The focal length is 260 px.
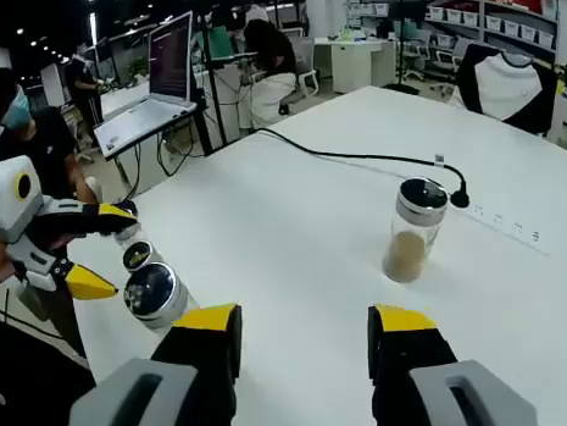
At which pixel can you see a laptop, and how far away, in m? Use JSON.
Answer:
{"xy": [161, 83], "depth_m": 0.647}

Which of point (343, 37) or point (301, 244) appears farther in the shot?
point (343, 37)

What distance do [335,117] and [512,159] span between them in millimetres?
524

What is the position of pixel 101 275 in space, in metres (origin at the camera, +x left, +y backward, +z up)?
(0.313, -0.352, -0.112)

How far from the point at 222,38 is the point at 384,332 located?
1884 mm

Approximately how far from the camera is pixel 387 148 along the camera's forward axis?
54.2 centimetres

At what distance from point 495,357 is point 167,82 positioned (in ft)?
2.92

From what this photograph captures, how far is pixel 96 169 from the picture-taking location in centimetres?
249.1

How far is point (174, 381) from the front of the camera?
0.05 meters

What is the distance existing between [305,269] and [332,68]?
11.169ft

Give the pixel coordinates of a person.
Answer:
[20,132]

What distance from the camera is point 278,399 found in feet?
0.68

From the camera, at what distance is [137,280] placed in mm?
190

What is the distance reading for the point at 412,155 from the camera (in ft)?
1.66

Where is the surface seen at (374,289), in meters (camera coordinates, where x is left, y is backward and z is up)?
(-0.109, -0.290, -0.096)

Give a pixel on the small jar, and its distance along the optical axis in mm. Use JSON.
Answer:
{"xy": [139, 255], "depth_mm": 259}

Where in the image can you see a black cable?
[355,155]

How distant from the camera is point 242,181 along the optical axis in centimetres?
50.7

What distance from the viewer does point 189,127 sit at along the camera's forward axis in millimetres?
2408

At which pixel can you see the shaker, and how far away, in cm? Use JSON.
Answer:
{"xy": [156, 292], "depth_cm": 18.0}

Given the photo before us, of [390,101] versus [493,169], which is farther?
[390,101]

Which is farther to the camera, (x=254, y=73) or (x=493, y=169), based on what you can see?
(x=254, y=73)
